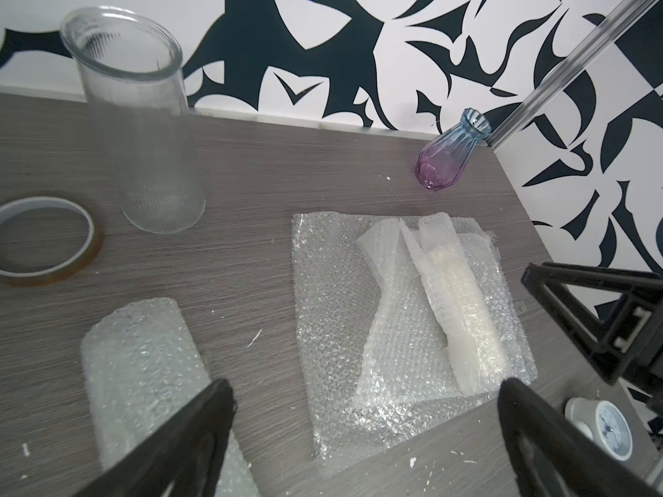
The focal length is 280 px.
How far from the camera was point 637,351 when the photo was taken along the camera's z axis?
141mm

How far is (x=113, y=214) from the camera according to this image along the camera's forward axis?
0.356m

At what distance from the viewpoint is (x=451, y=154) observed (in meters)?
0.497

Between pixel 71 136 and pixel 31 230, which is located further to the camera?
pixel 71 136

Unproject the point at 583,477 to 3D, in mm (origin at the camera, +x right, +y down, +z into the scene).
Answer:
(55, 47, 56)

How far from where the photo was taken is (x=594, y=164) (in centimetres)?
56.4

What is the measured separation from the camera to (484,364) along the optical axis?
14.51 inches

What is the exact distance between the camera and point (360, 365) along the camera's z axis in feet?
1.208

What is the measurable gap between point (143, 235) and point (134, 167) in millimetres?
107

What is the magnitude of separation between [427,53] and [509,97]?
1.038 feet

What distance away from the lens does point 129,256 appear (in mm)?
343

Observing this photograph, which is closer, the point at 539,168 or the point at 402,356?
the point at 402,356

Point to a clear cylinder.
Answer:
(140, 129)

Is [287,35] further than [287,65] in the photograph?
No

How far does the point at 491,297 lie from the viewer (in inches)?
17.90

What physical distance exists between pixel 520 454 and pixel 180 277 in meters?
0.358

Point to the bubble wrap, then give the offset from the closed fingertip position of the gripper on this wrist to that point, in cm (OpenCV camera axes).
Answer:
(327, 300), offset (-1.4, 2.0, 29.6)

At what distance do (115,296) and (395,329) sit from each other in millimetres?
336

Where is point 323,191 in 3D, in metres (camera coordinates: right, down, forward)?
(-0.010, -0.092, 0.476)

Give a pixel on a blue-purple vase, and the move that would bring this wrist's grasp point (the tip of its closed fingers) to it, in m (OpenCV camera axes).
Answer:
(451, 160), offset (0.220, -0.205, 0.407)
